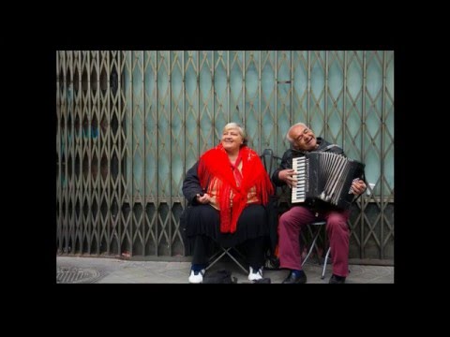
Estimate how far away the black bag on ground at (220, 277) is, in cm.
443.8
